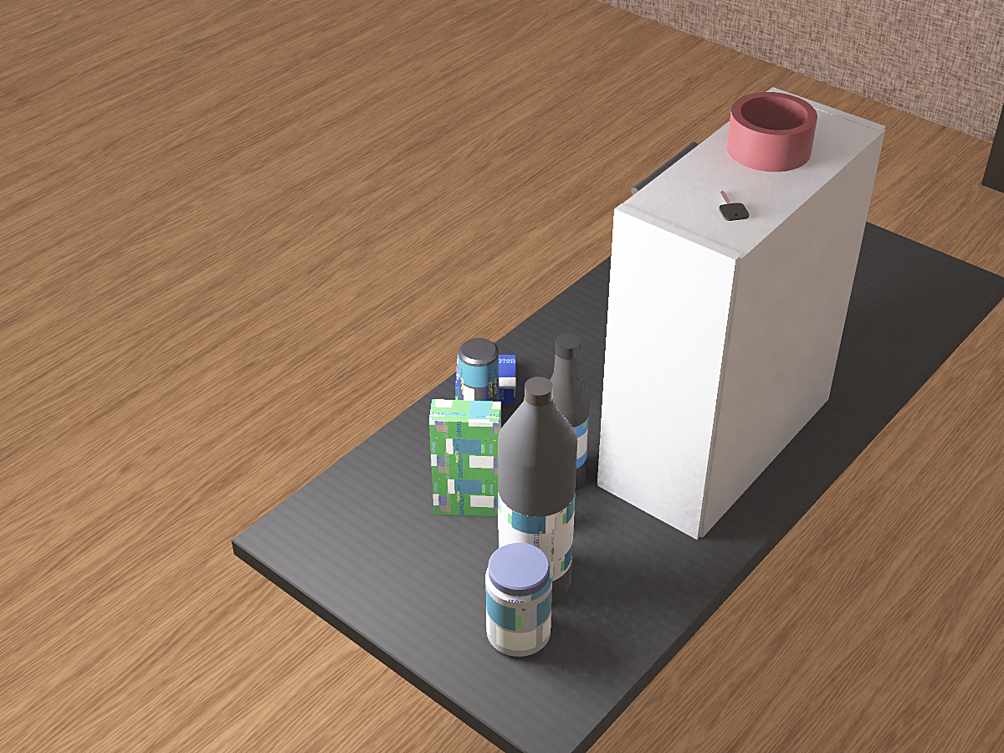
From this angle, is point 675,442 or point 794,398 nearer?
point 675,442

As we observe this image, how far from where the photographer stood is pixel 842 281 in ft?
5.569

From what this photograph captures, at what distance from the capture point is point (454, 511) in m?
1.699

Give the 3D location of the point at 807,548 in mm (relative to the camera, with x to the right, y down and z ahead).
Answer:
(656, 369, 2862)

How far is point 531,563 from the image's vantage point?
1.481 meters

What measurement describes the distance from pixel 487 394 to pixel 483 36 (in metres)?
3.136

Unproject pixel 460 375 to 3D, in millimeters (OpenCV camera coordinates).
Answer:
(-55, -2, 1759)

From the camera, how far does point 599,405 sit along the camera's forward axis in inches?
73.21

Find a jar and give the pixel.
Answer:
(519, 599)

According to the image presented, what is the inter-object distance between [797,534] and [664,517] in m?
1.291

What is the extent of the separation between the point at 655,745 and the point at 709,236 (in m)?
1.363

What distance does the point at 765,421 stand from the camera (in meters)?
1.682

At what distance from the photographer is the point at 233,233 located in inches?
147.98

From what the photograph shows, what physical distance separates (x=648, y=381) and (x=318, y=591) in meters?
0.471

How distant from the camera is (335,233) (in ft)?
12.316

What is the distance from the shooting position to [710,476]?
5.254ft

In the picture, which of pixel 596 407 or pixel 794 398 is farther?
pixel 596 407
